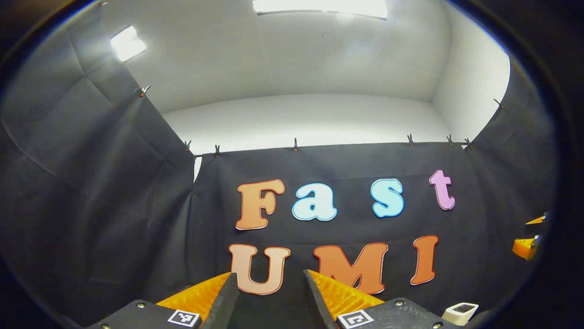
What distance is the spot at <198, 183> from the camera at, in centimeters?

114.7cm or so.

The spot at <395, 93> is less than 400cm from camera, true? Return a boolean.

True

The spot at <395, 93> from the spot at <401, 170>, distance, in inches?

roughly 65.7in

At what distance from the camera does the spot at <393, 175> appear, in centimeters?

Maybe 101.7cm.

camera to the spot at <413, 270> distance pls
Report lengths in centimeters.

I'd estimate 66.5cm.

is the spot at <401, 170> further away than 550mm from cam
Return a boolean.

True

